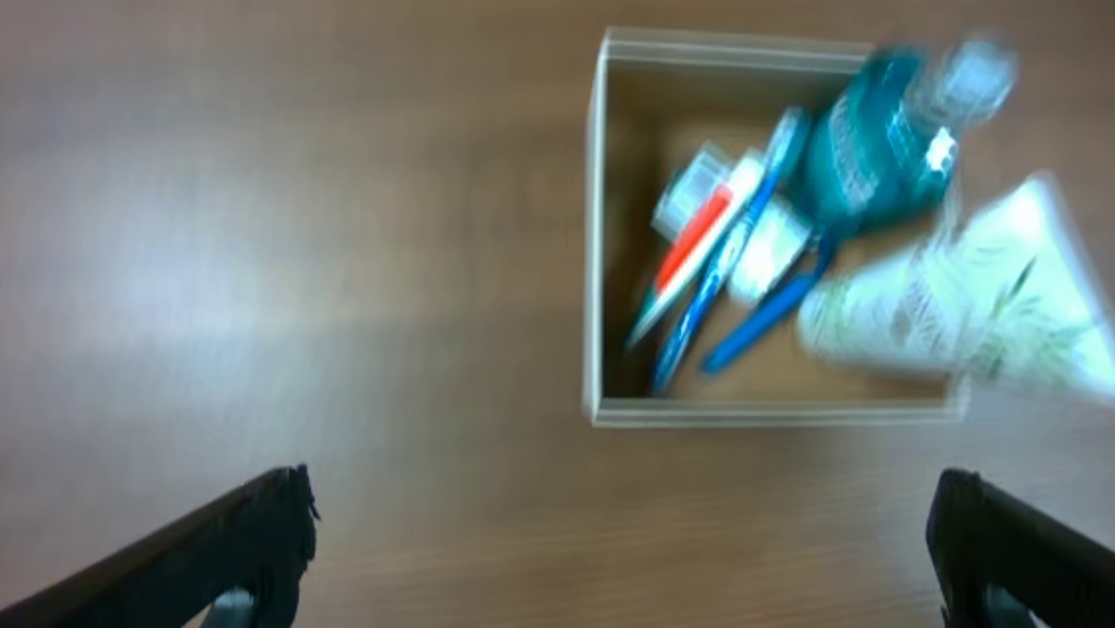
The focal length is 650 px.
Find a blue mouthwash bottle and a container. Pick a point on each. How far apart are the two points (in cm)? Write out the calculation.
Blue mouthwash bottle: at (882, 155), depth ≈ 31.3 cm
Container: at (692, 86), depth ≈ 36.7 cm
Difference across the image ≈ 10.0 cm
Depth difference = 36.7 - 31.3 = 5.4 cm
Straight-line distance = √(difference across the image² + depth difference²) = √(10.0² + 5.4²) = 11.4 cm
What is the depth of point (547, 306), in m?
0.403
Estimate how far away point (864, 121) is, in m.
0.317
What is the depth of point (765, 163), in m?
0.384
